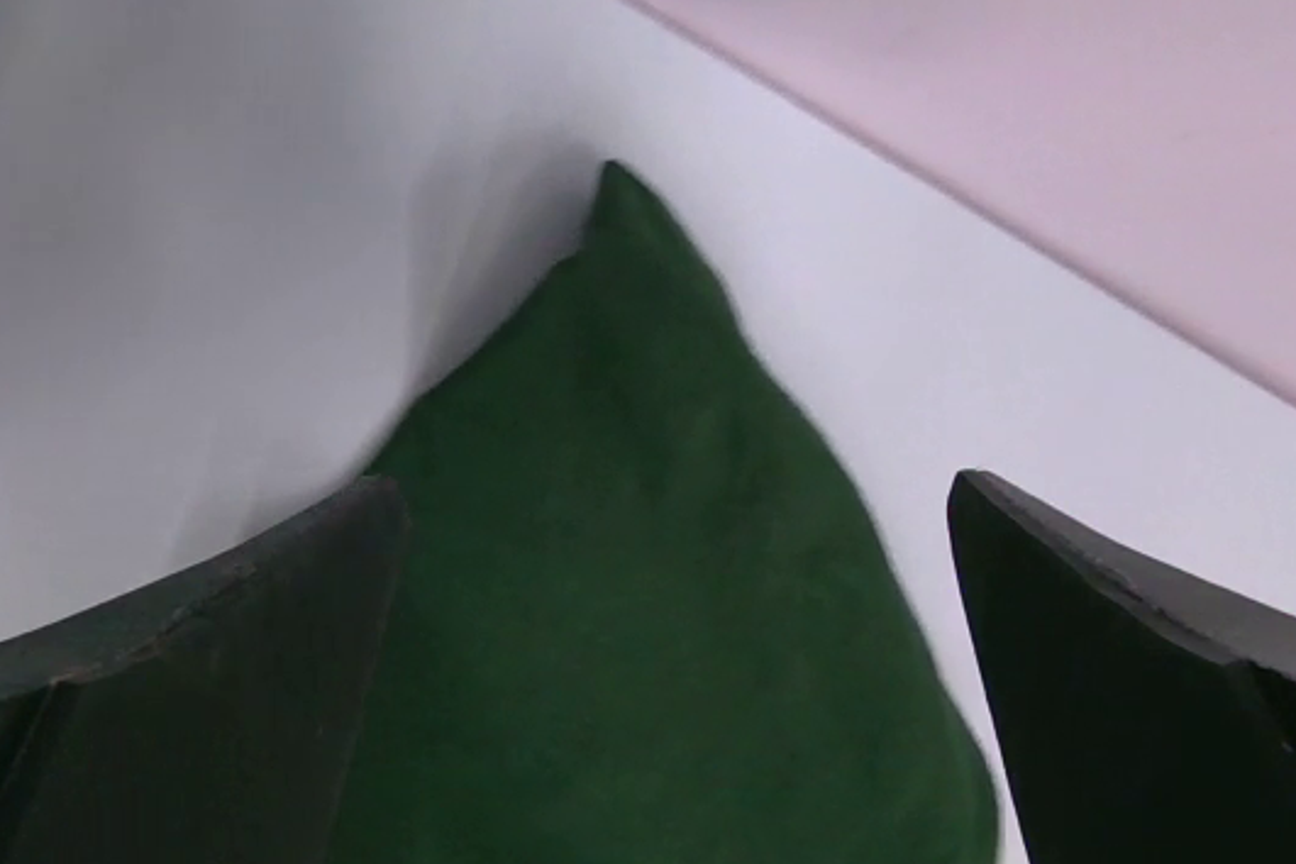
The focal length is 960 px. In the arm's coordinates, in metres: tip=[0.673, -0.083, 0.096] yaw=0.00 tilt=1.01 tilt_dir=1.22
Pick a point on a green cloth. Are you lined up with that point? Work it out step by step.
Green cloth: pixel (665, 738)
Spot straight below the gripper: (522, 478)
Offset right in the picture ≈ 0.036 m
Offset up in the picture ≈ -0.064 m
Picture right, in the arm's axes = (cos(yaw), sin(yaw)) = (cos(0.00), sin(0.00)) = (1.000, 0.000)
Picture up, in the arm's axes = (-sin(yaw), cos(yaw)) = (0.000, 1.000)
Move = offset right · picture right + offset up · picture up = 0.036 · (1.000, 0.000) + (-0.064) · (0.000, 1.000) = (0.036, -0.064) m
Target = tip + move = (0.673, -0.083) + (0.036, -0.064) = (0.709, -0.147) m
Distance to move = √(0.036² + (-0.064)²) = 0.073 m
Lined up (within 0.02 m)? 0.073 ≥ 0.02, so no
